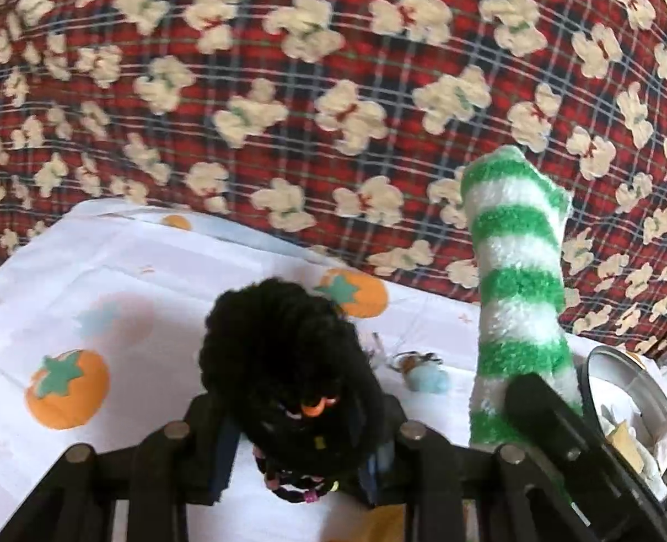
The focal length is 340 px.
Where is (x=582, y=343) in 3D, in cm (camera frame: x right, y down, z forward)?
(44.4, 12.0, 46.3)

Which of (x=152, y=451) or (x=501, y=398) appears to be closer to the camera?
(x=152, y=451)

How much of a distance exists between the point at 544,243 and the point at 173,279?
35.2 centimetres

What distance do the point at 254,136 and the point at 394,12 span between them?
0.195 m

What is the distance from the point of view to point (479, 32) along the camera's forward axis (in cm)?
24.1

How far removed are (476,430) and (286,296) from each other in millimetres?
99

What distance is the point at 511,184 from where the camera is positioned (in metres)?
0.134

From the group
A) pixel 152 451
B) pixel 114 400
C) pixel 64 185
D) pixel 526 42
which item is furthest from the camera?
pixel 64 185

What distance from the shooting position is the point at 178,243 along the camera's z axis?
402 mm

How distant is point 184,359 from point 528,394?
0.876 feet

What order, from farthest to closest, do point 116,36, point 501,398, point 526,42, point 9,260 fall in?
point 9,260 > point 116,36 > point 526,42 > point 501,398

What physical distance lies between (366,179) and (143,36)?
30.2 centimetres

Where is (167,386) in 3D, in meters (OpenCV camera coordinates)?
(-0.137, 0.096, 0.245)

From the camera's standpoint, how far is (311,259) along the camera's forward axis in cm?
42.8

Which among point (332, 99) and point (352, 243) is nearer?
point (332, 99)

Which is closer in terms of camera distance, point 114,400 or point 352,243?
point 114,400

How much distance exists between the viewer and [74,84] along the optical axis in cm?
29.2

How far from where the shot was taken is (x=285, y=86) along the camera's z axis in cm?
29.6

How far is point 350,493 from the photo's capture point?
0.211 m

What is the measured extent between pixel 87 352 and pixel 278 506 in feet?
0.700

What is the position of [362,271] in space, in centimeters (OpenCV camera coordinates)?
(3.8, 0.0, 43.9)

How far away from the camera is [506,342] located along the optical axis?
0.116 m

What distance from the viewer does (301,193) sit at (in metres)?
0.372
